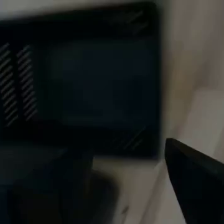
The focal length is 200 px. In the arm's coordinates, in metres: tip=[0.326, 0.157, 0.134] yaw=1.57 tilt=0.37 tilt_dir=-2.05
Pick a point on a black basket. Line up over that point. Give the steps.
Black basket: at (75, 81)
Going straight down, the gripper lands at: (164, 106)
Error right in the image ≈ -0.109 m
Error up in the image ≈ 0.034 m
Image right, in the arm's axes = (cos(yaw), sin(yaw)) = (cos(1.57), sin(1.57)) = (0.001, 1.000)
Image up, in the arm's axes = (-sin(yaw), cos(yaw)) = (-1.000, 0.001)
Move = error right * image right + error up * image up = -0.109 * (0.001, 1.000) + 0.034 * (-1.000, 0.001) = (-0.034, -0.109) m
Goal = tip + move = (0.326, 0.157) + (-0.034, -0.109) = (0.292, 0.048) m
Length of the move = sqrt((-0.034)^2 + (-0.109)^2) = 0.114 m
Already lined up (within 0.02 m)? 0.114 >= 0.02, so no
